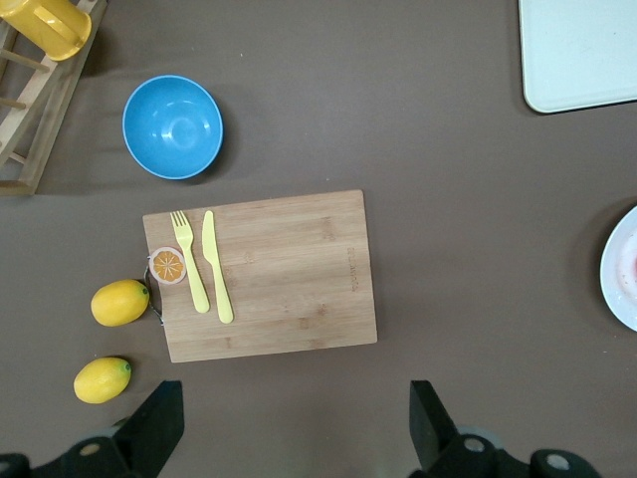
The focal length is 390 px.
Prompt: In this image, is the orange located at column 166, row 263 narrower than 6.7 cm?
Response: Yes

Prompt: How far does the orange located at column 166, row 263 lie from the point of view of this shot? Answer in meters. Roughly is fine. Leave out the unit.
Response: 0.58

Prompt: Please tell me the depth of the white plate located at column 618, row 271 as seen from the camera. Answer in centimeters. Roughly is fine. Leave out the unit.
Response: 57

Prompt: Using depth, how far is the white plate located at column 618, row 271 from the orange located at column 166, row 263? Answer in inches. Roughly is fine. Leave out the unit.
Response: 27

